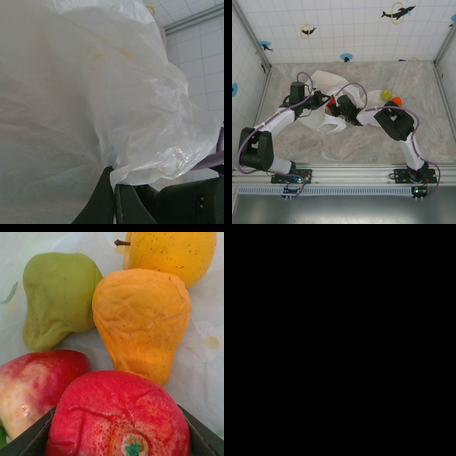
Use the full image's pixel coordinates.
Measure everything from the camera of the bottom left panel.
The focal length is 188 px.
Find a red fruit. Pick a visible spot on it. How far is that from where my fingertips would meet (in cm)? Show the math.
Where the fingertips would meet: pixel (117, 415), depth ≈ 9.5 cm
Red fruit: pixel (121, 433), depth ≈ 6.6 cm
Forward = object depth - fingertip depth = 6.6 - 9.5 = -2.9 cm
Right of the fingertips ≈ 0.1 cm
Down from the fingertips ≈ -0.4 cm
Distance = √(forward² + right² + down²) = √((-2.9)² + 0.1² + (-0.4)²) = 2.9 cm
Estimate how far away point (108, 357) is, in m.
0.155
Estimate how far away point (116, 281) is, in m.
0.108
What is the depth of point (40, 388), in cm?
10.6
